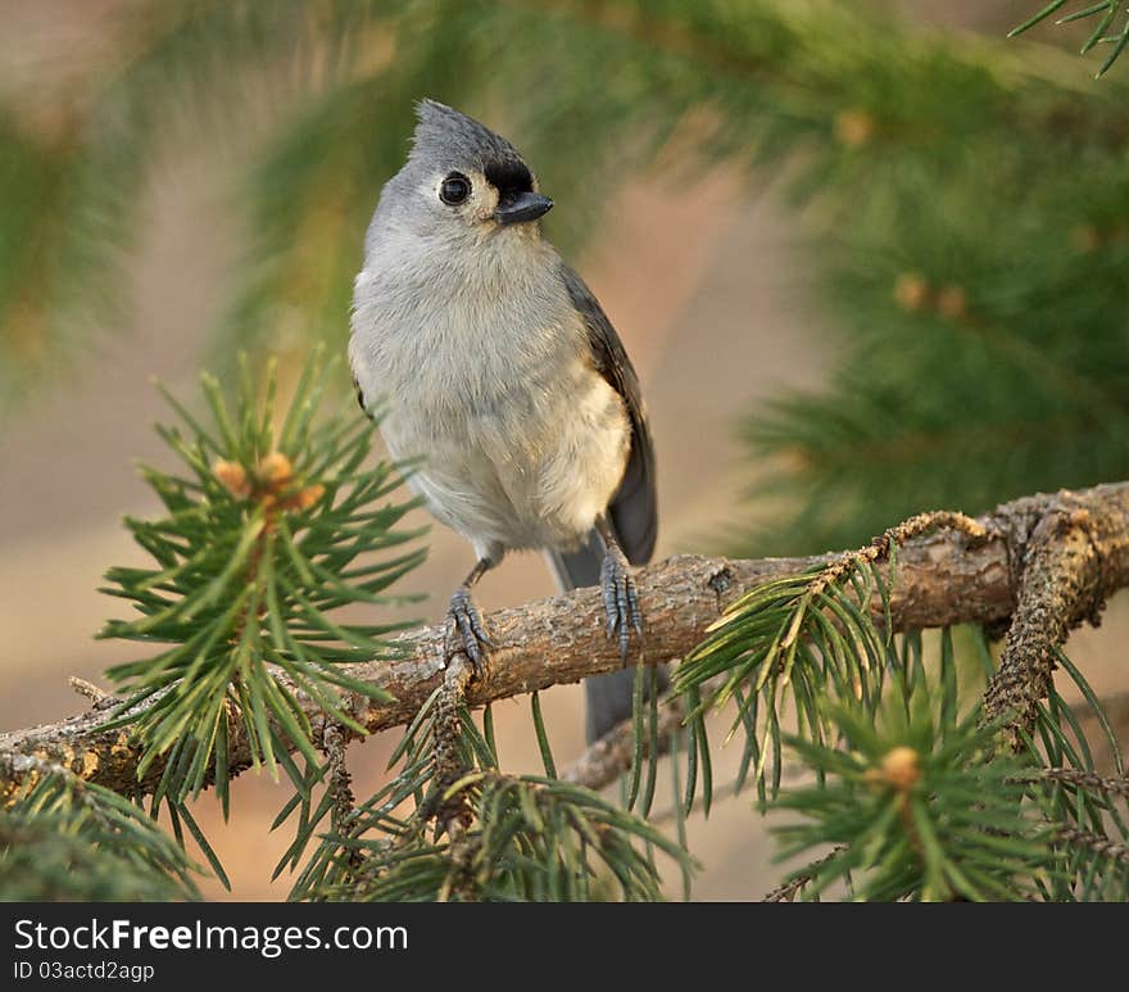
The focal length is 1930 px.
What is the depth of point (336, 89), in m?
0.44
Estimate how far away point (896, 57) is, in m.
0.39
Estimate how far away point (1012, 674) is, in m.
0.29
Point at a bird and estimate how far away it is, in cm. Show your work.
Location: (503, 381)
Opposite edges: (416, 104), (616, 720)
Size in the image = √((616 − 416)² + (720 − 104)²) = 648 px
True size ≈ 13.5 cm
Distance from the camera = focal length × true size / size in the image = 1930 × 13.5 / 648 = 40.2 cm
